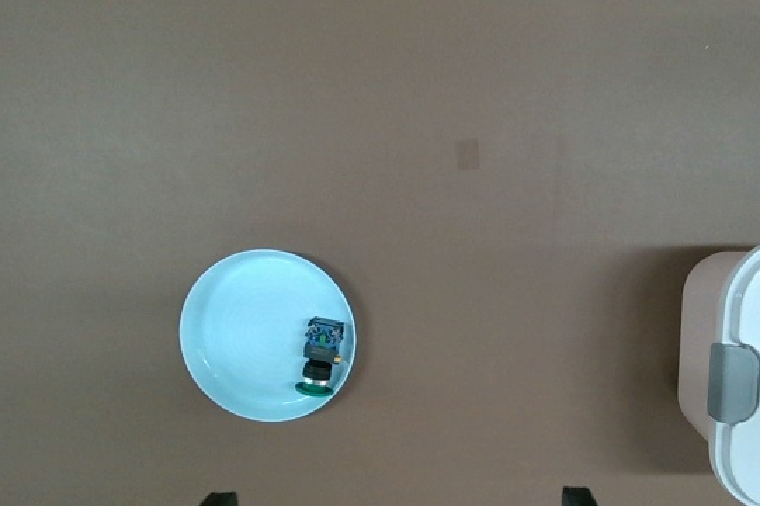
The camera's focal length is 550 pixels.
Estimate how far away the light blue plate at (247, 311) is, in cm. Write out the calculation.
True span: about 18.2 cm
Opposite edges: (208, 395), (327, 276)
Apparent span = sqrt((327 - 208)^2 + (395 - 276)^2) = 168 px
Distance = focal length * true span / apparent span = 550 * 18.2 / 168 = 59.6 cm
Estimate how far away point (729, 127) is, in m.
0.558
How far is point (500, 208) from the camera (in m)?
0.569
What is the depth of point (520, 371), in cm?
59.5
